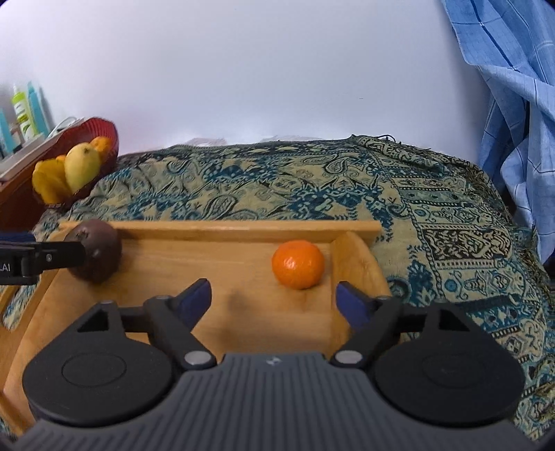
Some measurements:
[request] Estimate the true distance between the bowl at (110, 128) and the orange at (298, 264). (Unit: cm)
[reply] 46.7 centimetres or so.
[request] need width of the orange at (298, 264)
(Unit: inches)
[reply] About 1.5 inches.
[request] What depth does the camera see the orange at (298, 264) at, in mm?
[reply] I'd say 172 millimetres.
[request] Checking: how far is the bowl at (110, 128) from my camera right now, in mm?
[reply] 411 millimetres, roughly.
